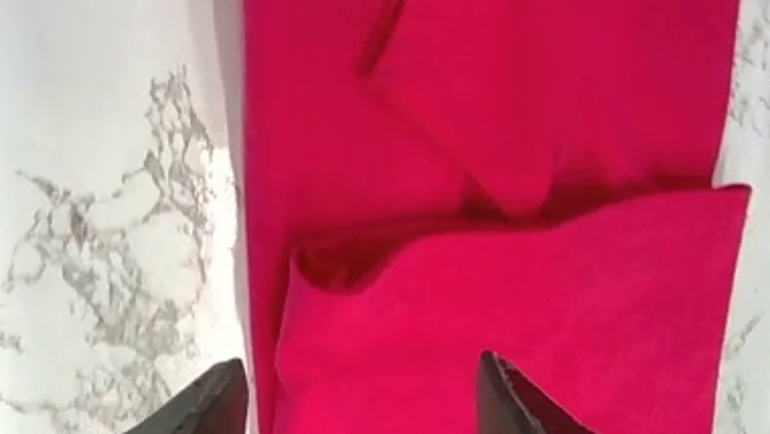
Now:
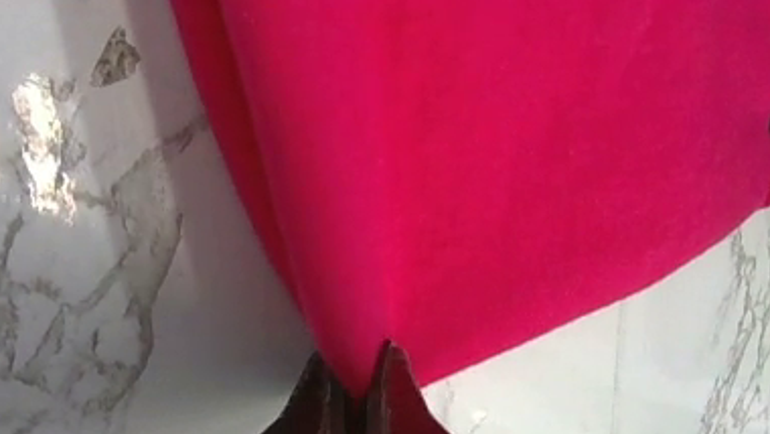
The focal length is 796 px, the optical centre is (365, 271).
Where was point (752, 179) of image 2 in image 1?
out of view
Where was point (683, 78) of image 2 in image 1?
out of view
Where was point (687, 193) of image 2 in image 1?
out of view
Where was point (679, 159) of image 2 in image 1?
out of view
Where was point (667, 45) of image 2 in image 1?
out of view
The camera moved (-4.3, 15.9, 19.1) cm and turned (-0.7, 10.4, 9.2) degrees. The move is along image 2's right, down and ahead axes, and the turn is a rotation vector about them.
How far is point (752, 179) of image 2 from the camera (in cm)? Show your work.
Match in image 1: out of view, so can't triangulate
Estimated depth ≈ 23.0 cm
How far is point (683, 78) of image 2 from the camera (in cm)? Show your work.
Match in image 1: out of view, so can't triangulate
Estimated depth ≈ 19.6 cm
